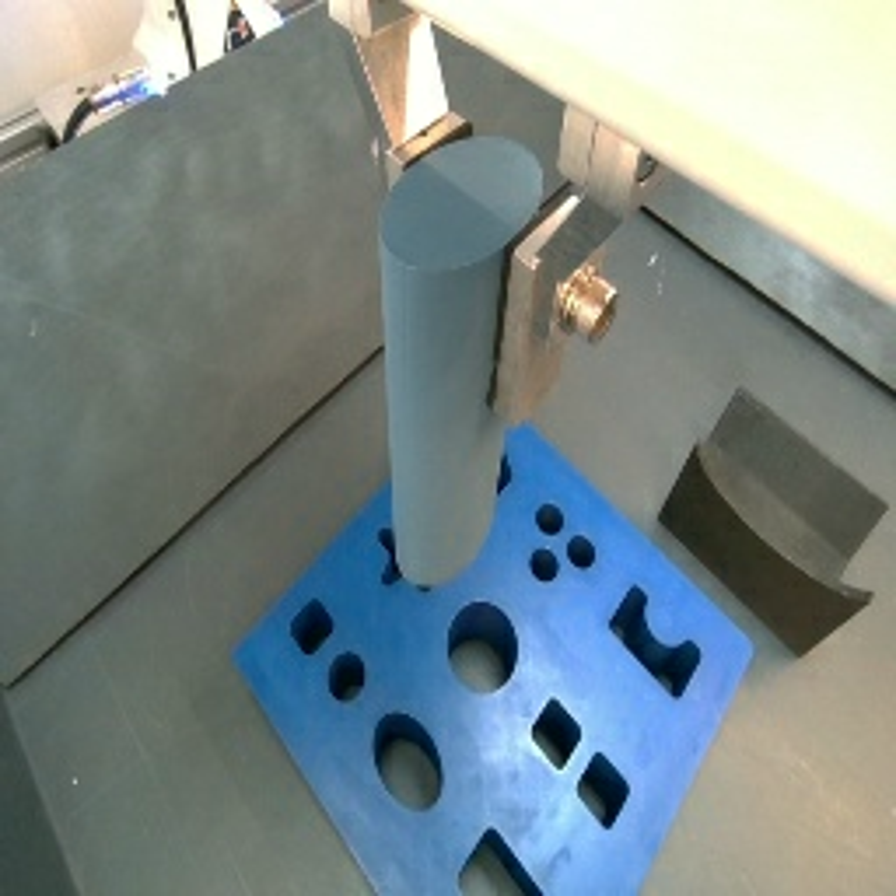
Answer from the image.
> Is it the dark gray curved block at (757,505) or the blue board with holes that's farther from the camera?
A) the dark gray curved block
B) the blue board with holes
A)
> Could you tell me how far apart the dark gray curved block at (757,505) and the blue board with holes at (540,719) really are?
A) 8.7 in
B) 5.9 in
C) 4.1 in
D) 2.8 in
A)
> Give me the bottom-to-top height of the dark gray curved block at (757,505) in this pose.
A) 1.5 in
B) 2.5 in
B)
